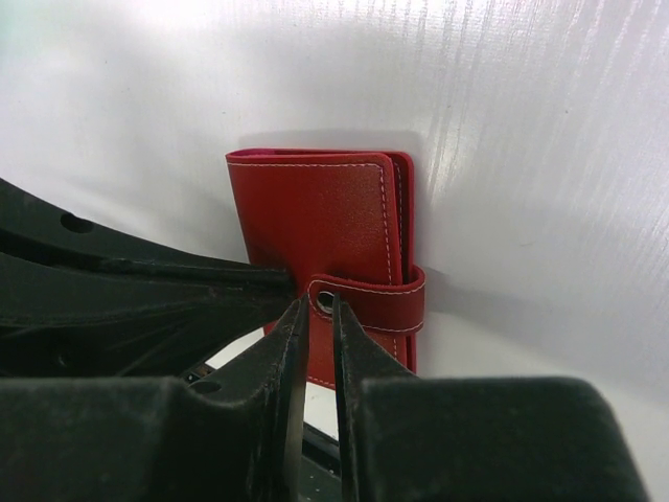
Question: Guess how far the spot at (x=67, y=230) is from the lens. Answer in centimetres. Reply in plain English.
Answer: 12.6 centimetres or so.

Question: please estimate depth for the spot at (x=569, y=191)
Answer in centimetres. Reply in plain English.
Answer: It's 11.7 centimetres away.

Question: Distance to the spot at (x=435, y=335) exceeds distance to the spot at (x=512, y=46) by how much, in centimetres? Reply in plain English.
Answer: By about 5.1 centimetres.

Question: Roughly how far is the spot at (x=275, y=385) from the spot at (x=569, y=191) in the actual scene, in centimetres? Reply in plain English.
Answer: Roughly 9.8 centimetres.

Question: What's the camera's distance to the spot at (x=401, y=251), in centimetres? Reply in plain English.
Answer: 14.6 centimetres, roughly.

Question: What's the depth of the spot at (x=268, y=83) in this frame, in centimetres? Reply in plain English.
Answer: I'd say 15.5 centimetres.

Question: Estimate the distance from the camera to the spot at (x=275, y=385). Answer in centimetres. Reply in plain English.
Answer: Somewhere near 7.7 centimetres.

